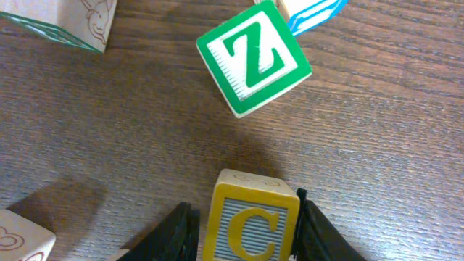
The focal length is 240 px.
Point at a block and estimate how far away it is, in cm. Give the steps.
Pixel: (255, 203)
Edges: (210, 214), (294, 228)
Span in the image = √((294 - 210)² + (228 - 214)²) = 85 px
Real span ≈ 2.8 cm
Depth = focal length × real span / span in the image = 240 × 2.8 / 85 = 7.9 cm
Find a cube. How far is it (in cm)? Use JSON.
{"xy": [26, 239], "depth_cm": 10.2}
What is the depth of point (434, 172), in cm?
10.9
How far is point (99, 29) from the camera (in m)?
0.10
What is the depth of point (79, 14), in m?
0.09
